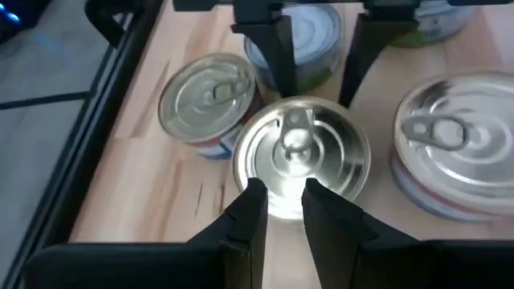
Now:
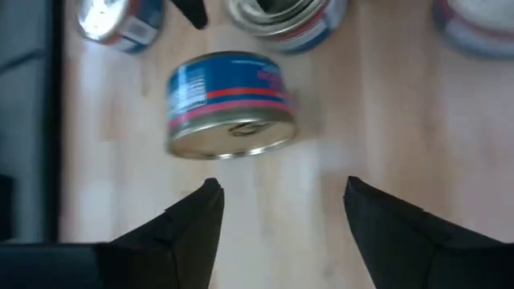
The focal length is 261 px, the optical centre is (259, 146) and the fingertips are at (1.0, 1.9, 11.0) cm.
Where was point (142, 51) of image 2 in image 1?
[225, 159]
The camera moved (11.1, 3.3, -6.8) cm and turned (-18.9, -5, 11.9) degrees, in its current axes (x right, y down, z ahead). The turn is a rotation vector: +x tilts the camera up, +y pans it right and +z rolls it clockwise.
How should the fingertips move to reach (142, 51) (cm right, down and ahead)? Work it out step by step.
Match in image 1: (225, 159)
Lens distortion: small
With the camera's turn undone = (225, 159) rotated by (18.9, 5, -11.9) degrees = (242, 76)
Disparity in x = 242 - 142 = 100 px
Pixels from centre = 242 - 259 = -17 px
Depth = (focal length * move right - pixels from centre * move ahead) / disparity = (261 * 11.1 - (-17) * (-6.8)) / 100 = (2897.1 - 115.6) / 100 = 2781.5 / 100 = 27.8 cm
Right of the camera ≈ -12.6 cm
Down from the camera ≈ -10.2 cm
Offset = (right, down, depth) - fingertips = (-12.6, -10.2, 27.8) - (1.0, 1.9, 11.0) = (-13.6, -12.1, 16.8) cm
Between the fingers? no
